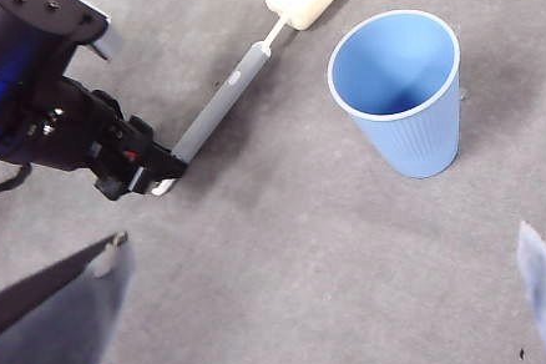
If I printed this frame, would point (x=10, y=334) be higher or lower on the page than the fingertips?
lower
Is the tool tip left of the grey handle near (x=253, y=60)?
no
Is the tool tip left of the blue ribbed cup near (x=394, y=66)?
yes
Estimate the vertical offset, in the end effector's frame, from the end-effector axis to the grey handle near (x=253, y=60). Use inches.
down: 1.7
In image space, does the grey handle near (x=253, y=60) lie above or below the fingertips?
above
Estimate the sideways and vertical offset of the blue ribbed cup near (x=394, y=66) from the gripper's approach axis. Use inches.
right: 1.8, down: 1.0
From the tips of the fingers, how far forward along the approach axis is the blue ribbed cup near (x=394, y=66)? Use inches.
10.9
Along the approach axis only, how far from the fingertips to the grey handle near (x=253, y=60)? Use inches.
14.8
